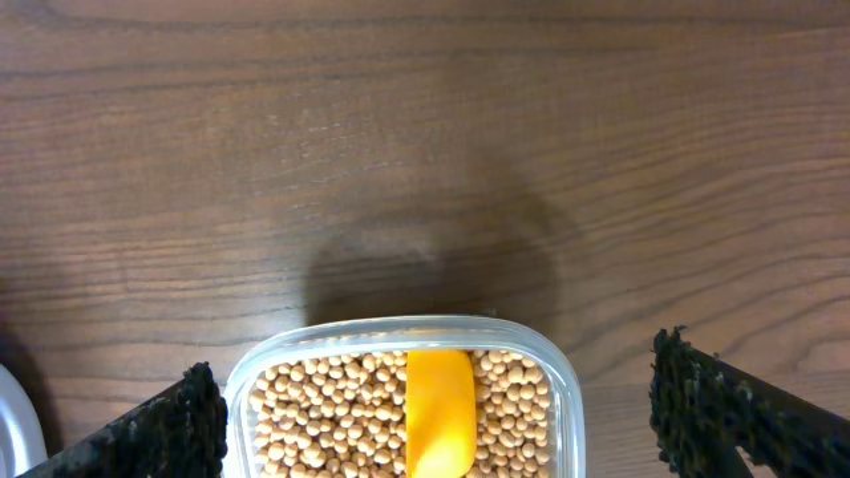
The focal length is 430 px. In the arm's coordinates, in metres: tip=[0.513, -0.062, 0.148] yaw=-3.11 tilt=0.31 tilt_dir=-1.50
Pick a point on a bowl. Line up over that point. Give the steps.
Bowl: pixel (420, 332)
Spot straight below the gripper: (425, 266)
Offset right in the image ≈ -0.001 m
Offset up in the image ≈ -0.015 m
Image right, in the arm's axes = (cos(yaw), sin(yaw)) = (cos(-3.11), sin(-3.11)) = (-1.000, -0.032)
Image up, in the arm's axes = (-sin(yaw), cos(yaw)) = (0.032, -1.000)
Move = offset right × image right + offset up × image up = -0.001 × (-1.000, -0.032) + (-0.015) × (0.032, -1.000) = (0.001, 0.015) m
New position = tip + move = (0.513, -0.062) + (0.001, 0.015) = (0.514, -0.047) m
Distance to move = √(0.001² + 0.015²) = 0.015 m
Lined up before moving (within 0.02 m)? 0.015 < 0.02, so yes
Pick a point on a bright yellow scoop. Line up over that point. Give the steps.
Bright yellow scoop: pixel (441, 384)
Spot straight below the gripper: (425, 266)
Offset right in the image ≈ 0.008 m
Offset up in the image ≈ -0.039 m
Image right, in the arm's axes = (cos(yaw), sin(yaw)) = (cos(-3.11), sin(-3.11)) = (-1.000, -0.032)
Image up, in the arm's axes = (-sin(yaw), cos(yaw)) = (0.032, -1.000)
Move = offset right × image right + offset up × image up = 0.008 × (-1.000, -0.032) + (-0.039) × (0.032, -1.000) = (-0.009, 0.039) m
New position = tip + move = (0.513, -0.062) + (-0.009, 0.039) = (0.504, -0.023) m
Distance to move = √((-0.009)² + 0.039²) = 0.040 m
Lined up before moving (within 0.02 m)? 0.040 ≥ 0.02, so no
